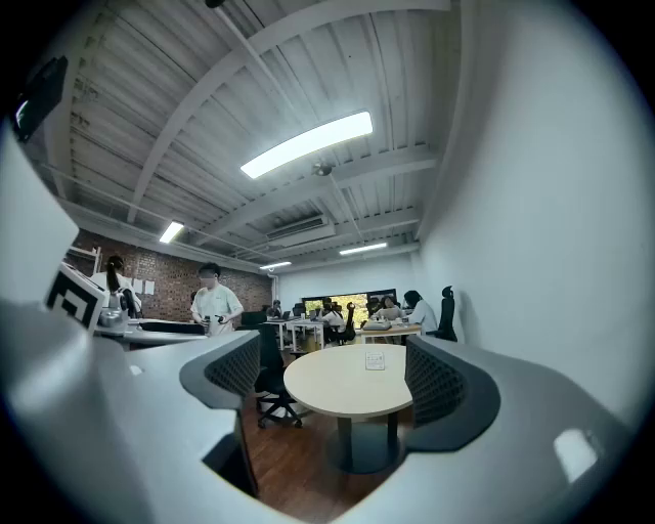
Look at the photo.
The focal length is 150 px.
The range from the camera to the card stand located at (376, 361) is 0.82 m.
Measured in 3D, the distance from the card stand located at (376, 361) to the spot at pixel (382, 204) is 2.77 m.
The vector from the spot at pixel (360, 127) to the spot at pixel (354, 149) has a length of 0.89 m.
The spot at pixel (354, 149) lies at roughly 1.67 m from the camera.
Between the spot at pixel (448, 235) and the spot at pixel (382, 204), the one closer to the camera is the spot at pixel (448, 235).
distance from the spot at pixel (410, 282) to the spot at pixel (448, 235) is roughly 2.70 m
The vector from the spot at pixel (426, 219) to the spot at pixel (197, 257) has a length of 5.55 m.
